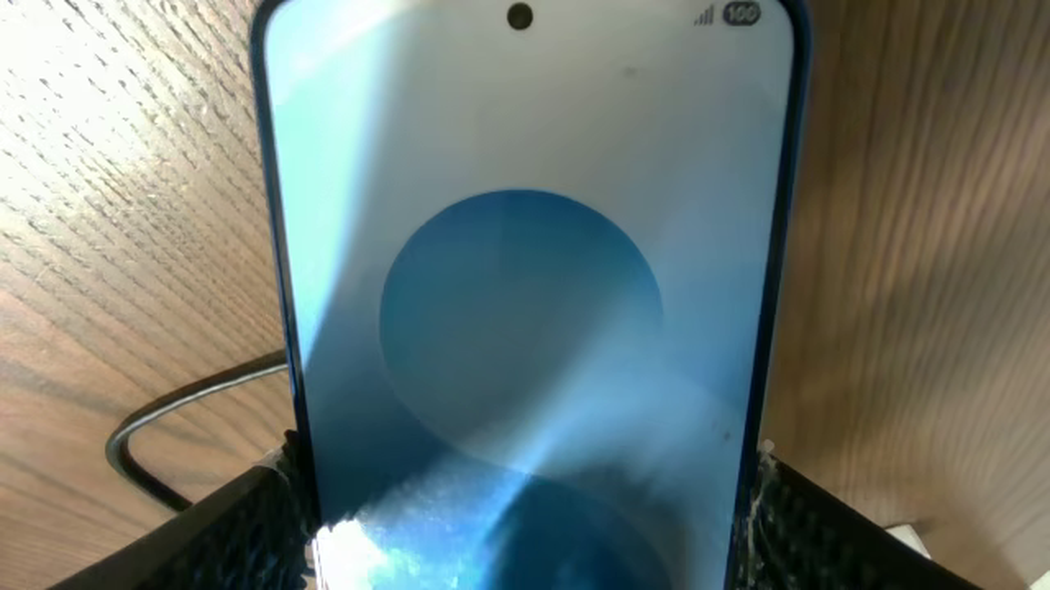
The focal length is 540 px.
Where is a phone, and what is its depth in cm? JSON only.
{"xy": [530, 149], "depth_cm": 7.3}
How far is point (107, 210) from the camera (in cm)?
13.6
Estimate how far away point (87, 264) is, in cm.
14.7
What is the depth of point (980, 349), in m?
0.25
